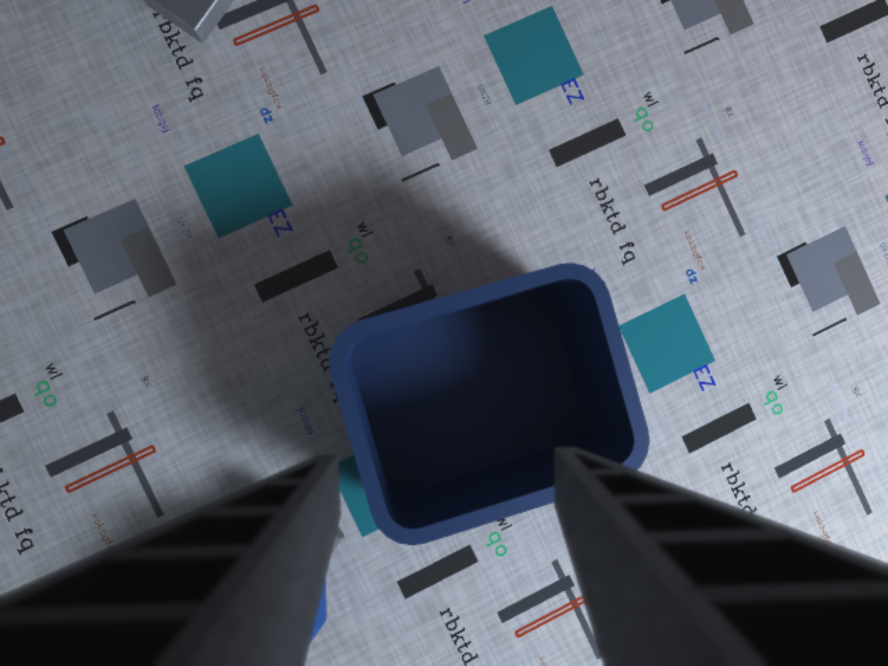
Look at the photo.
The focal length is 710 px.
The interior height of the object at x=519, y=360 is 8.1 cm.
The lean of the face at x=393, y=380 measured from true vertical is 90 deg.
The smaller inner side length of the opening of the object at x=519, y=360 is 9.3 cm.
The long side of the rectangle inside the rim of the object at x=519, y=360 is 12.2 cm.
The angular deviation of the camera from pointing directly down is 6 deg.
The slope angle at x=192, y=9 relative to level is 0 deg.
